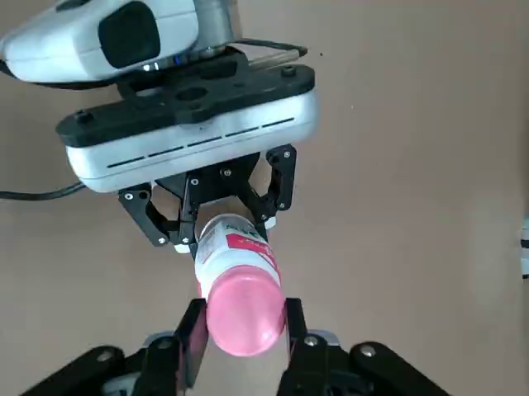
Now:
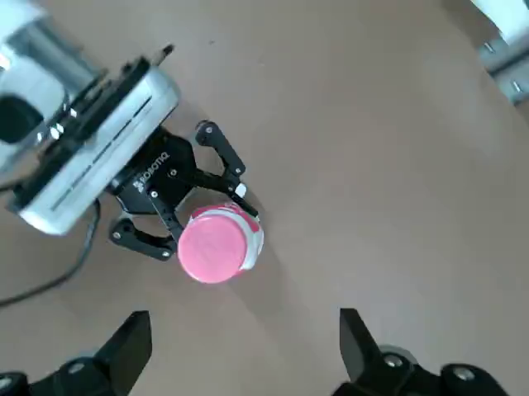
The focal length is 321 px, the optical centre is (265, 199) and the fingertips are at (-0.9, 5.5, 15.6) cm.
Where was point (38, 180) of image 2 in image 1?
[119, 127]
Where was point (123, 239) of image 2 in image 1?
[131, 202]
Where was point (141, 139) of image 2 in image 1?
[251, 150]
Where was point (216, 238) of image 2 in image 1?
[258, 306]
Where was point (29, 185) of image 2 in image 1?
[105, 125]
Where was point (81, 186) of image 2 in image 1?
[158, 159]
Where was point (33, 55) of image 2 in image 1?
out of view
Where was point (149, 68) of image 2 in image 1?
[311, 89]
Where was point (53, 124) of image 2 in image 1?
[154, 62]
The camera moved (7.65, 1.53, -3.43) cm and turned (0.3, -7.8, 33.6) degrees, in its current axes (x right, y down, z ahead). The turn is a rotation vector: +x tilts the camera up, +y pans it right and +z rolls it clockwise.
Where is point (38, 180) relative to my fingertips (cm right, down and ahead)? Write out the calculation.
Same point in image 1: (119, 127)
Lens distortion: small
Corrected for the turn = (119, 127) rotated by (-0.3, 7.8, -33.6) degrees = (153, 208)
Parallax in x = 153 - 38 = 115 px
Pixels from centre = 153 - 265 = -112 px
Depth = (focal length × move right - pixels from centre × move ahead) / parallax = (321 × 7.65 - (-112) × (-3.43)) / 115 = (2455.65 - 384.16) / 115 = 2071.49 / 115 = 18.0 cm
Right of the camera ≈ -12.9 cm
Down from the camera ≈ -1.1 cm
Offset = (right, down, depth) - fingertips = (-12.9, -1.1, 18.0) - (-0.9, 5.5, 15.6) = (-12.0, -6.6, 2.4) cm
Is that point where the fingertips would close? no
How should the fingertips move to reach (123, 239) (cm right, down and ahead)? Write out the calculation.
Same point in image 1: (131, 202)
Lens distortion: small
Corrected for the turn = (131, 202) rotated by (-0.3, 7.8, -33.6) degrees = (201, 262)
Parallax in x = 201 - 123 = 78 px
Pixels from centre = 201 - 265 = -64 px
Depth = (focal length × move right - pixels from centre × move ahead) / parallax = (321 × 7.65 - (-64) × (-3.43)) / 78 = (2455.65 - 219.52) / 78 = 2236.13 / 78 = 28.7 cm
Right of the camera = (x - centre x) × depth / focal length = (123 - 265) × 28.7 / 321 = -12.7 cm
Down from the camera = (y - centre y) × depth / focal length = (239 - 199) × 28.7 / 321 = 3.6 cm
Offset = (right, down, depth) - fingertips = (-12.7, 3.6, 28.7) - (-0.9, 5.5, 15.6) = (-11.8, -1.9, 13.1) cm
Is that point where the fingertips would close? no
